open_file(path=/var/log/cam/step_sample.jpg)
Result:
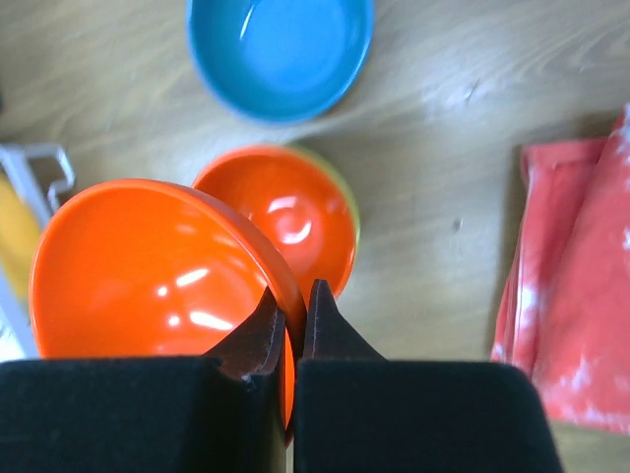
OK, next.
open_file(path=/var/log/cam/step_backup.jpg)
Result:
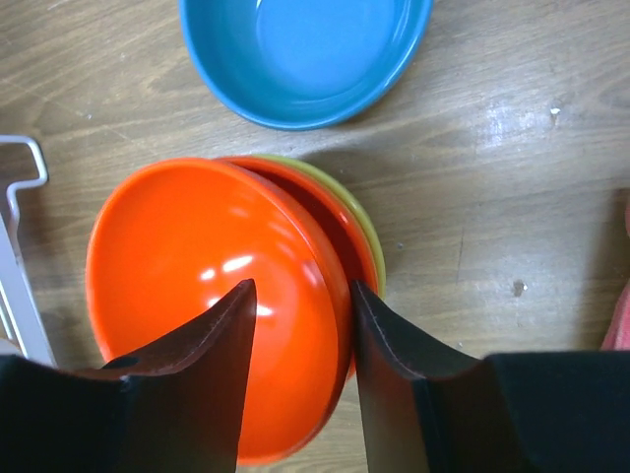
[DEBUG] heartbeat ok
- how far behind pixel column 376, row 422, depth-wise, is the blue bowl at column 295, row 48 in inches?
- 4.7 in.
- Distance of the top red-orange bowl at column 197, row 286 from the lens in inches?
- 7.3 in.
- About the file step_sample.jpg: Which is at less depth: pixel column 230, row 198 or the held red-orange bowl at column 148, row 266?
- The held red-orange bowl at column 148, row 266.
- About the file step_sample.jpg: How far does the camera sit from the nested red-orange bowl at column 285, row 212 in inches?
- 9.3 in.
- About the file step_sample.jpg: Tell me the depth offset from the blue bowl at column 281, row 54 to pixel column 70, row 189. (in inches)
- 2.9 in.
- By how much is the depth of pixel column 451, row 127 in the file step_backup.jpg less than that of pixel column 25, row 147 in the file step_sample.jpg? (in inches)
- 5.6 in.
